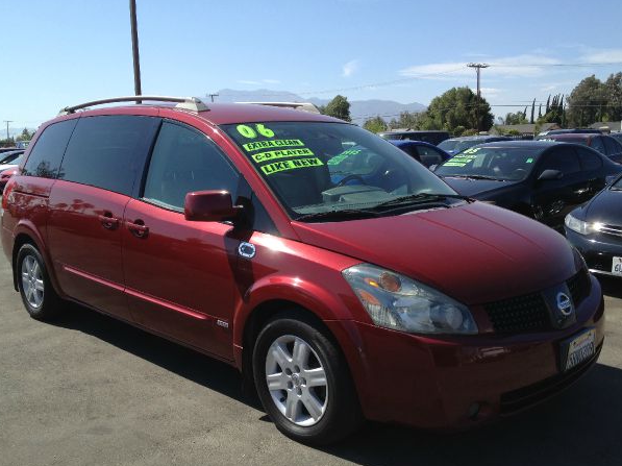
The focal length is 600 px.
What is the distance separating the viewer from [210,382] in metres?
4.00

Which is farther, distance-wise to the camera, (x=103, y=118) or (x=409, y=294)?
(x=103, y=118)

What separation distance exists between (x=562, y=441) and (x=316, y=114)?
279 centimetres

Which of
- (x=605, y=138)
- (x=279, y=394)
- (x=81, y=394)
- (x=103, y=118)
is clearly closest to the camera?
(x=279, y=394)

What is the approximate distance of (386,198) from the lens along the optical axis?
3690mm

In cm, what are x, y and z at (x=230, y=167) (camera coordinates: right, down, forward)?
(-47, -39, 354)

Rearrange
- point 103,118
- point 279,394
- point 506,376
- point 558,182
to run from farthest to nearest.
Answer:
point 558,182 → point 103,118 → point 279,394 → point 506,376

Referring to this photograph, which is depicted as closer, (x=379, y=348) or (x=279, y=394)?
(x=379, y=348)

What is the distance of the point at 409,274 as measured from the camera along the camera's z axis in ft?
9.20

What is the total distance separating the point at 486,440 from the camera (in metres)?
3.16

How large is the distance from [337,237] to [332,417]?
2.88ft

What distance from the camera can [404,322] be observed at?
2711 millimetres

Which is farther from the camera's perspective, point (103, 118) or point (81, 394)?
point (103, 118)

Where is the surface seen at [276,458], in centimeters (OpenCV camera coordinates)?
(-17, 112, 302)

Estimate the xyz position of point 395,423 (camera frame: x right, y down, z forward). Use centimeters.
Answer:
(40, 90, 284)

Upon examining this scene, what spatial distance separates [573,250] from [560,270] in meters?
0.53

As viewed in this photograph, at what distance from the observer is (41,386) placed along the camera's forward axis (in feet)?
13.0

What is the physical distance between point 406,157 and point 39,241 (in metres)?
3.06

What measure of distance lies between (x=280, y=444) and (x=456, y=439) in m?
0.93

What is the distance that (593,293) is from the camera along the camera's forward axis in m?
3.43

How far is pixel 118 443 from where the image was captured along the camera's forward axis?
125 inches

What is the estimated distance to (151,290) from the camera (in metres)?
3.87

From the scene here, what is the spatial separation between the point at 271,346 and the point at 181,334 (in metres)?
0.83
